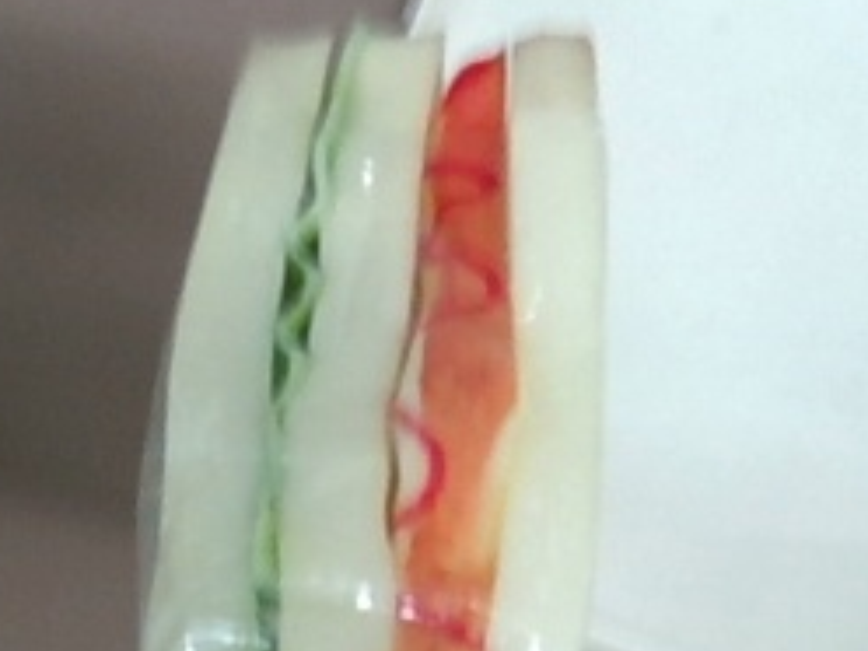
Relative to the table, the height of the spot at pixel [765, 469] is 0.0 centimeters.
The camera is 45.2 centimeters above the table.
